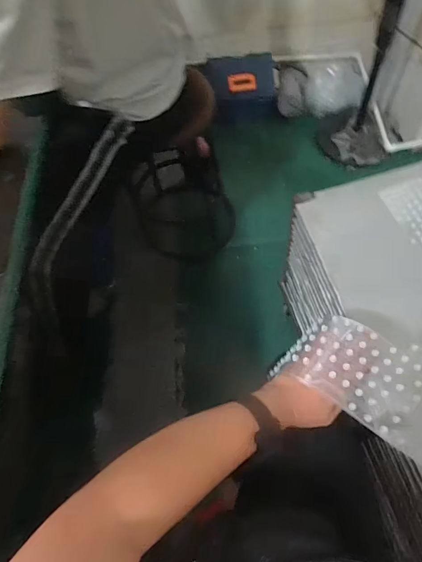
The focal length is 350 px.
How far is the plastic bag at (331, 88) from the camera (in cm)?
162.8
